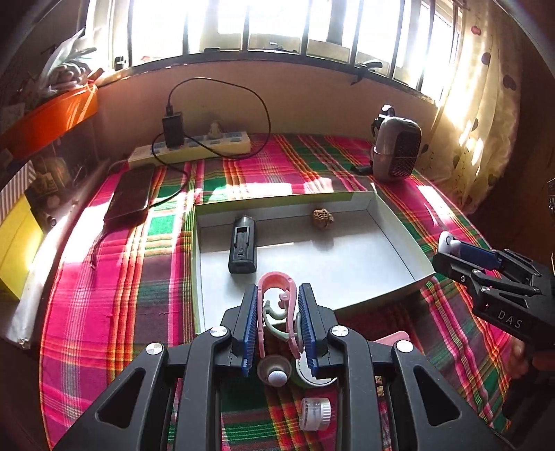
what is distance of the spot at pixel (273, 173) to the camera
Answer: 36.0 centimeters.
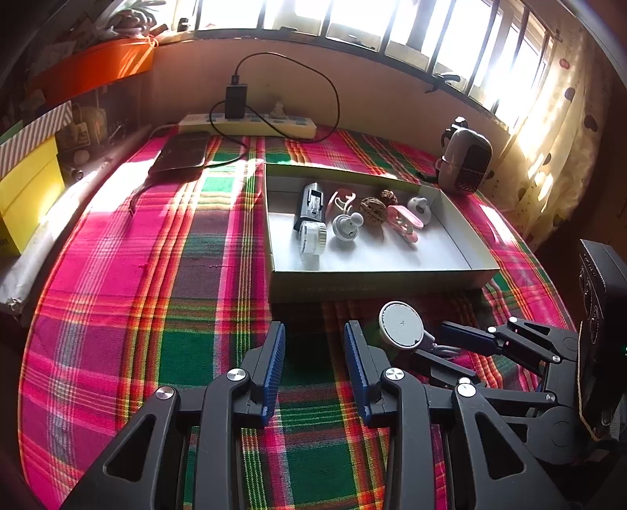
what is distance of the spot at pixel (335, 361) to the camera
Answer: 15.2 centimeters.
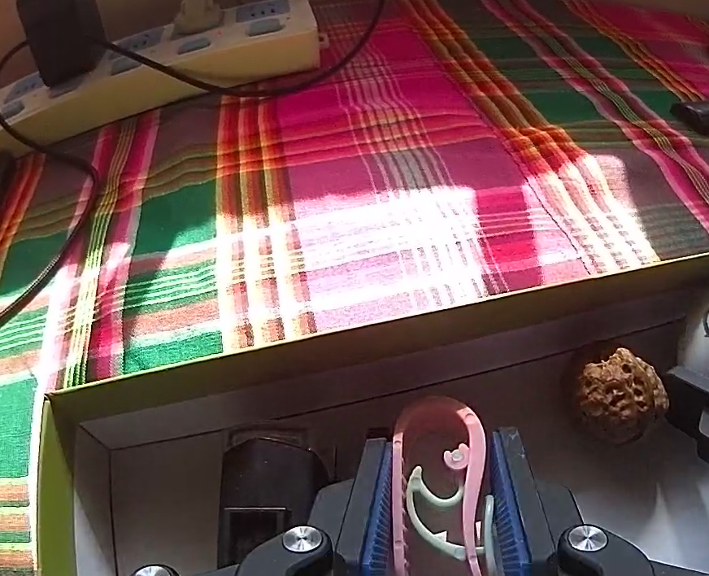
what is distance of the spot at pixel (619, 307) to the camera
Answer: 13.0 centimeters.
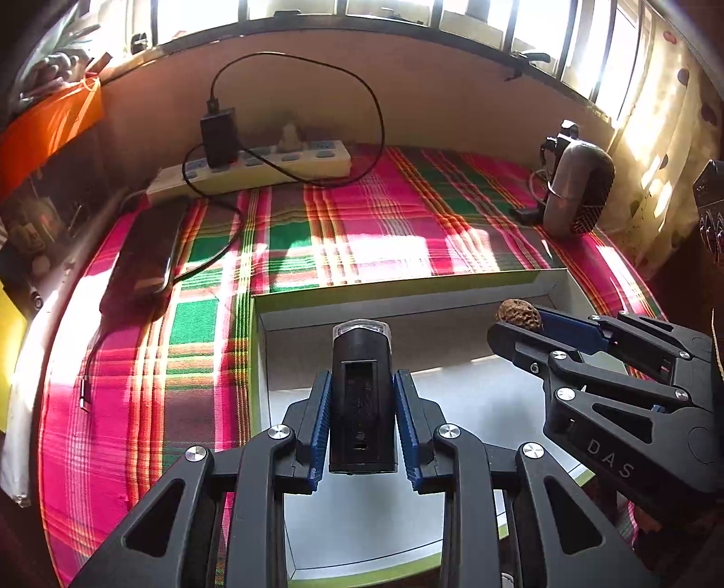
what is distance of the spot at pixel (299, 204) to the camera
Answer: 26.4 centimeters.
